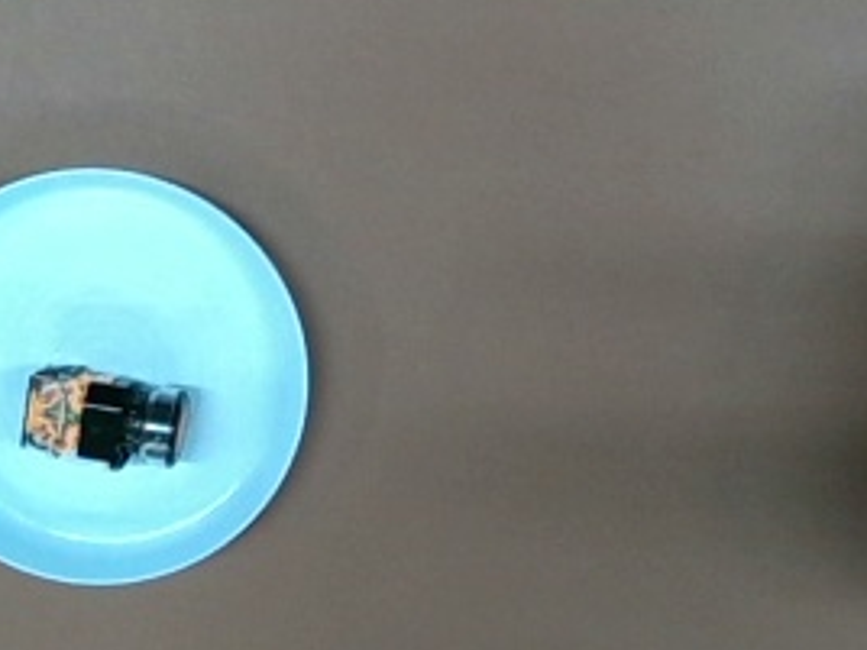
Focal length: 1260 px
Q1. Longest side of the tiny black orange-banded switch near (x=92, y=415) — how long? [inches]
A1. around 2.7 inches

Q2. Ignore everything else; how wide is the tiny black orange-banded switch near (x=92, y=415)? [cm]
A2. It's about 3.7 centimetres across.

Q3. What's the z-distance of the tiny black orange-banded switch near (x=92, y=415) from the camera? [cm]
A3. Close to 53.7 centimetres.

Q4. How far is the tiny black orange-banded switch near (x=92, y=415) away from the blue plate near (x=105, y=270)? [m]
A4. That's roughly 0.066 metres.

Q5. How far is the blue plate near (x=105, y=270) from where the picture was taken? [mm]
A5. About 557 millimetres.

